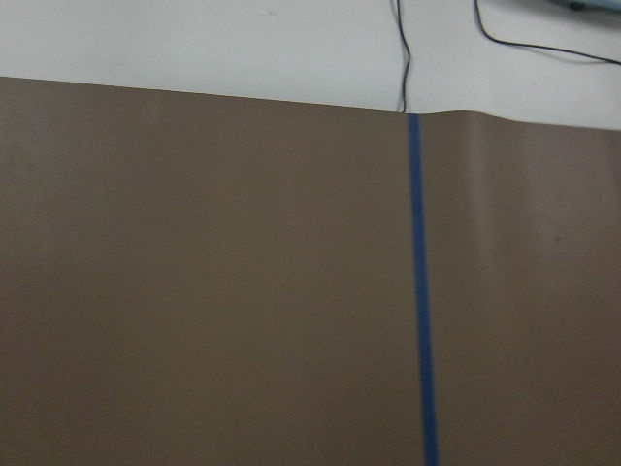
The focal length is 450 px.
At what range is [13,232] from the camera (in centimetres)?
36.3

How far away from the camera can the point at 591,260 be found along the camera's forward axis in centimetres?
38.1

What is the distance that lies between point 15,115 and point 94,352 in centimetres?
22.3

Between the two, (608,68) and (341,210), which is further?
(608,68)

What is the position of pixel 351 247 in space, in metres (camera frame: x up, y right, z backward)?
(-0.009, 0.034, -0.372)

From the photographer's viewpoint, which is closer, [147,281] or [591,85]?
[147,281]

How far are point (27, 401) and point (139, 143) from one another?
218mm

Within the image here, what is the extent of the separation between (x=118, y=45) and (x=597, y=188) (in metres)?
0.539

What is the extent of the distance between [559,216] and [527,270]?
0.061 metres

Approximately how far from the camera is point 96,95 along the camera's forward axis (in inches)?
15.83

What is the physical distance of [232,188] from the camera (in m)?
0.382

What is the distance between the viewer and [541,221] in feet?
1.278

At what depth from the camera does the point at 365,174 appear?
0.393 meters

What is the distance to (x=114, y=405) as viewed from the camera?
0.329 metres

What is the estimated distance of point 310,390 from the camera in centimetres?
33.7

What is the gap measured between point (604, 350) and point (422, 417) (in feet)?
0.518

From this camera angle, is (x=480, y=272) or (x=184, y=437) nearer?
(x=184, y=437)

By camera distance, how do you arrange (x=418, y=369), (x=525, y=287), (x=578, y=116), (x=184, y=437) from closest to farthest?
(x=184, y=437), (x=418, y=369), (x=525, y=287), (x=578, y=116)

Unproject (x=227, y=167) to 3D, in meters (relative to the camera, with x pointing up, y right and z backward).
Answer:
(0.059, -0.072, -0.388)

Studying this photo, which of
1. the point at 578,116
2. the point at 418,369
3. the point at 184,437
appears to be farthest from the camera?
the point at 578,116

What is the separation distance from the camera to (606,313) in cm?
36.7

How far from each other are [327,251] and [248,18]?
0.359 m

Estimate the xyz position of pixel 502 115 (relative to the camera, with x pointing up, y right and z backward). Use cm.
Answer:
(14.6, 23.2, -54.7)
